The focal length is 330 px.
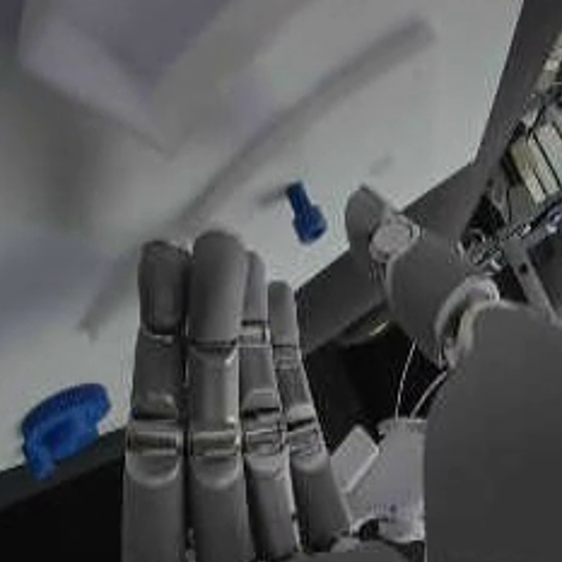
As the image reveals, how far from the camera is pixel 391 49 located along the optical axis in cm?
10.3

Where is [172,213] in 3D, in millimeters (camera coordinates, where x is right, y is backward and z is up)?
(-41, -120, 21)

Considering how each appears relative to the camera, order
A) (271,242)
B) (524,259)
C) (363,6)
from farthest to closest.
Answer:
(524,259) > (271,242) > (363,6)

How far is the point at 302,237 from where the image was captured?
12.9 cm

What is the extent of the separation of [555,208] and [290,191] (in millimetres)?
1337

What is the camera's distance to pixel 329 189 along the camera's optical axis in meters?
0.16

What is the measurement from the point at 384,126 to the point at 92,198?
11.9 centimetres

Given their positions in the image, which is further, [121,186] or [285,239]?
[285,239]

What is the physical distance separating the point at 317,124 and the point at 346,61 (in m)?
0.02

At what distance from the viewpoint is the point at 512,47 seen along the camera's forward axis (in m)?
0.12

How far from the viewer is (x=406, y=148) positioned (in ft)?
0.54

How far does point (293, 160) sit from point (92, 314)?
0.333 ft

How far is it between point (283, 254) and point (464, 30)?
135 millimetres

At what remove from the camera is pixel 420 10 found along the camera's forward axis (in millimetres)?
92

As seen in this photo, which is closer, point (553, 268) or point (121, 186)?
point (121, 186)

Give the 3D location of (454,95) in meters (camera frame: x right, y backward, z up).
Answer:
(0.081, -0.139, 0.079)

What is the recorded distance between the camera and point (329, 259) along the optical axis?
0.25m

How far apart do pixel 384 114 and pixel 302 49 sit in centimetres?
5.7

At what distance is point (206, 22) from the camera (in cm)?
7.2

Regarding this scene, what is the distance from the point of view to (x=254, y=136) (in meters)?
0.11

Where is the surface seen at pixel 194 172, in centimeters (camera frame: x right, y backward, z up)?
(-3.0, -11.0, 3.0)

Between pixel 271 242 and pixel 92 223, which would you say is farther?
pixel 271 242

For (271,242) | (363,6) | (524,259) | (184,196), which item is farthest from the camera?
(524,259)
